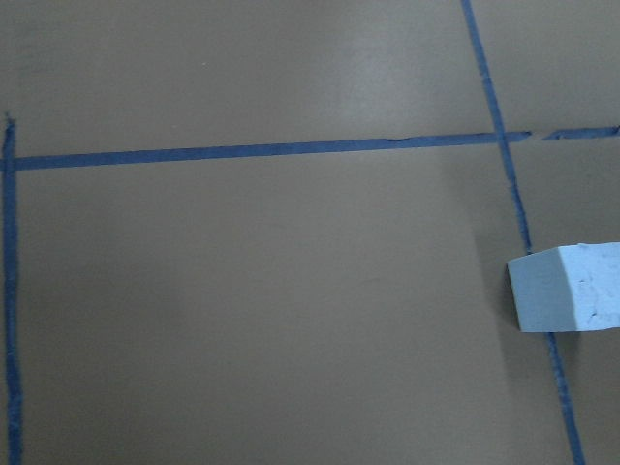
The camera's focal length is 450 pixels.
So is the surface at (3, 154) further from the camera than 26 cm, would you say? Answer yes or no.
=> Yes.
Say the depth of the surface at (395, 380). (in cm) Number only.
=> 34.5
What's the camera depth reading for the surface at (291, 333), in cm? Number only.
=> 33.9
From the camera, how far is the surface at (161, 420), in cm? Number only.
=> 31.1
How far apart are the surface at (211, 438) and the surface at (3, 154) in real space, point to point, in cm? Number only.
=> 25.6
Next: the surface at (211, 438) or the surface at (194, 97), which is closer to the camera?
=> surface at (211, 438)
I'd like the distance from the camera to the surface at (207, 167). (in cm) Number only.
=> 35.5
